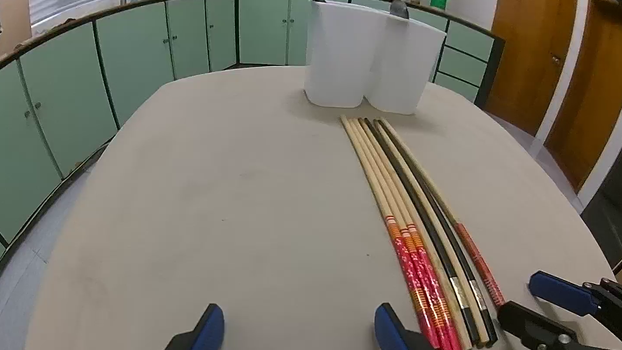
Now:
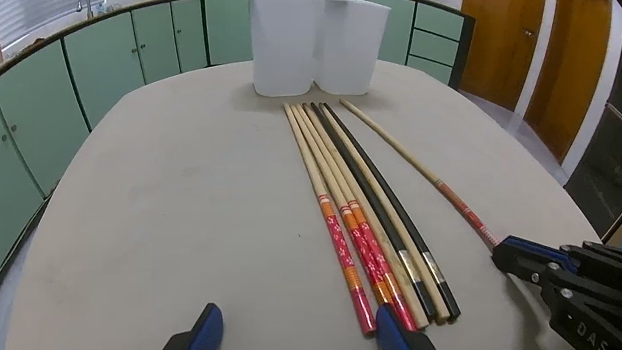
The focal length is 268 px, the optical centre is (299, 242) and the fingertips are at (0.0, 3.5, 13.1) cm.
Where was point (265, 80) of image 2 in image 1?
[321, 89]
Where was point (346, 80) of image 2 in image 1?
[396, 99]
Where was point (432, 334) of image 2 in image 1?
out of view
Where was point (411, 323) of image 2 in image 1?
[458, 347]
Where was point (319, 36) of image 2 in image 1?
[377, 53]
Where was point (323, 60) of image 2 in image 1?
[378, 77]
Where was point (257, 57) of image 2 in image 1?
[313, 64]
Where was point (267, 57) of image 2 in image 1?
[326, 67]
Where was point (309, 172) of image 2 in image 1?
[373, 190]
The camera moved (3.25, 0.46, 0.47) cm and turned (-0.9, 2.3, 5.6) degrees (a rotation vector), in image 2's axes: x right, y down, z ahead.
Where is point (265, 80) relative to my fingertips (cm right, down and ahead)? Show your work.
Same point in image 1: (321, 89)
Lens distortion: too large to triangulate
Estimated depth ~ 25.1 cm
Right of the camera ~ -3.6 cm
Down from the camera ~ -17.5 cm
Offset = (right, down, depth) - fingertips = (-3.6, -17.5, 25.1) - (0.0, 3.5, 13.1) = (-3.6, -21.0, 12.0) cm
Between the fingers? no
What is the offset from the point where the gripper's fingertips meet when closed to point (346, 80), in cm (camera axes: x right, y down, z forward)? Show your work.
Same point in image 1: (396, 99)
Lens distortion: too large to triangulate
Estimated depth ~ 26.5 cm
Right of the camera ~ 5.4 cm
Down from the camera ~ -18.6 cm
Offset = (right, down, depth) - fingertips = (5.4, -18.6, 26.5) - (0.0, 3.5, 13.1) = (5.4, -22.1, 13.4) cm
Between the fingers? no
